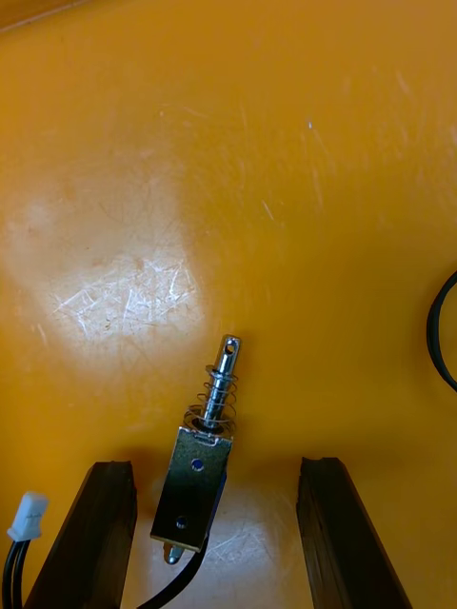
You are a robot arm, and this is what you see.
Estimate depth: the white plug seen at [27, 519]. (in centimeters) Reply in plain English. The camera sees the white plug seen at [27, 519] at a depth of 8.1 cm.
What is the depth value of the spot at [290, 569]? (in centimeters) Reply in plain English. From where the picture was taken, the spot at [290, 569] is about 10.8 cm away.
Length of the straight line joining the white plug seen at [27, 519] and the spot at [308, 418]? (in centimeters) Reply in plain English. The Euclidean distance from the white plug seen at [27, 519] to the spot at [308, 418] measures 7.3 cm.
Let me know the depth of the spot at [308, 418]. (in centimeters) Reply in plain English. The distance between the lens and the spot at [308, 418] is 10.4 cm.
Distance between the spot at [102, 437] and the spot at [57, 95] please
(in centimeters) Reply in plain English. The segment joining the spot at [102, 437] and the spot at [57, 95] has a length of 9.9 cm.
